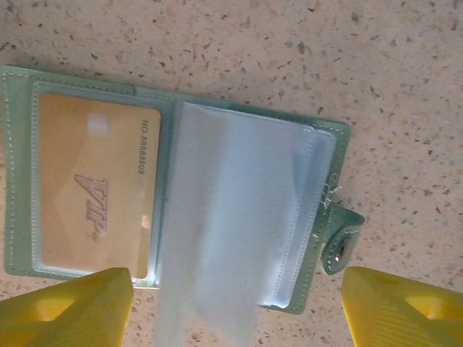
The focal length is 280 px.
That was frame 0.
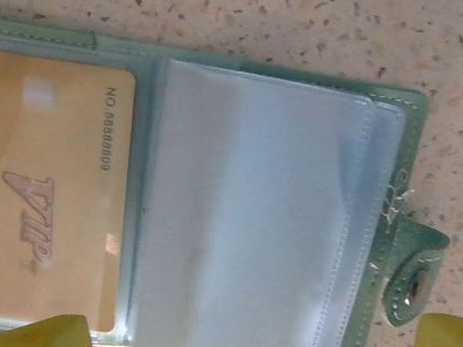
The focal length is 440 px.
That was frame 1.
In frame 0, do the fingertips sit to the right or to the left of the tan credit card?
right
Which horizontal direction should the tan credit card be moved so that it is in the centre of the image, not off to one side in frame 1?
right
